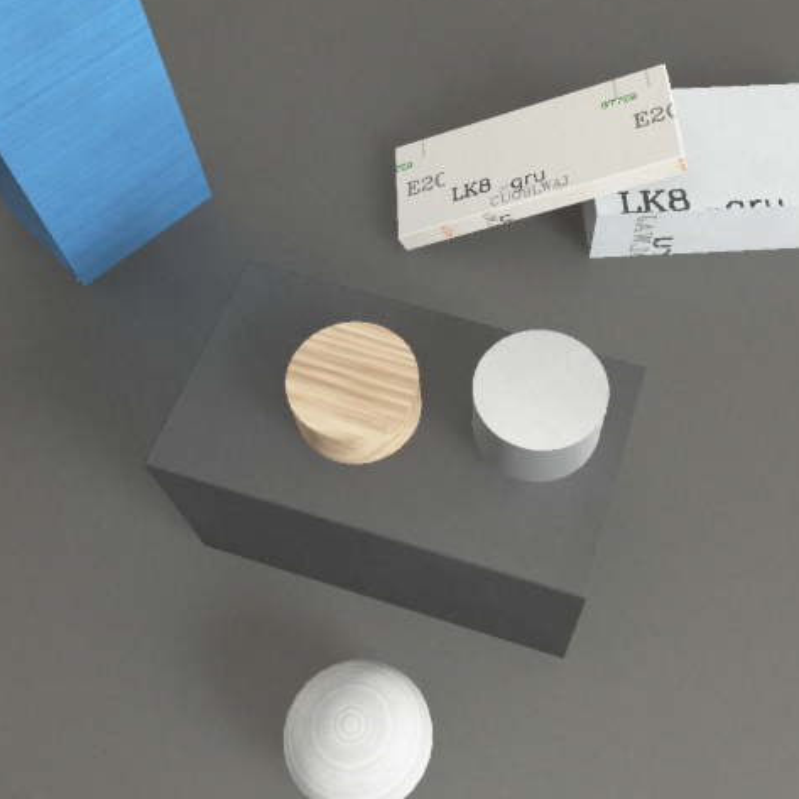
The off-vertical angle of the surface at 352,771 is 56 degrees.
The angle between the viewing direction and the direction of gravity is 27 degrees.
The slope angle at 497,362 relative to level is 0 degrees.
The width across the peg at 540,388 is 33 millimeters.
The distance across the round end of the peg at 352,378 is 33 millimeters.
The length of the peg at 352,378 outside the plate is 15 millimeters.
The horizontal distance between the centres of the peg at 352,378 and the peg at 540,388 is 47 millimeters.
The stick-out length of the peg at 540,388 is 19 millimeters.
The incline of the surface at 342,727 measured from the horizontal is 7 degrees.
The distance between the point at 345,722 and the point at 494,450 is 78 millimeters.
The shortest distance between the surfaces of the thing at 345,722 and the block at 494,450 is 21 millimeters.
